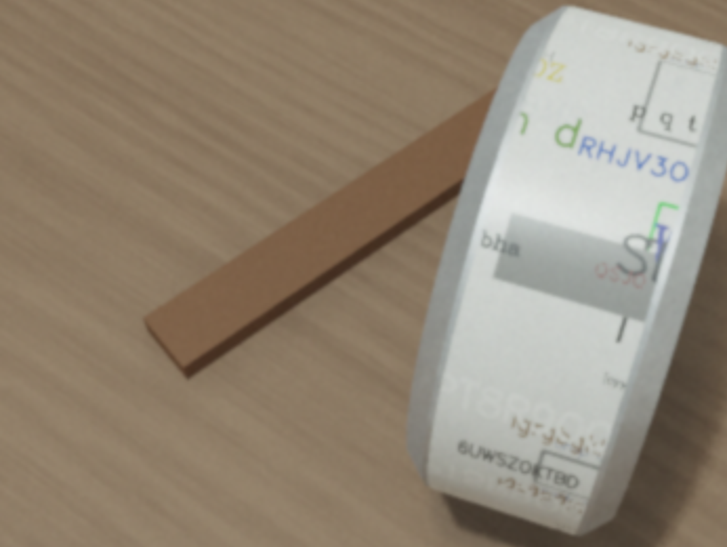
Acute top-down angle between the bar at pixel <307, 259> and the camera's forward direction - 54°
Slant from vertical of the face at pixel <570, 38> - 70°
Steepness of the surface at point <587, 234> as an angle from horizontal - 26°
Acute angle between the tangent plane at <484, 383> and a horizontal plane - 57°
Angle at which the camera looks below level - 58°
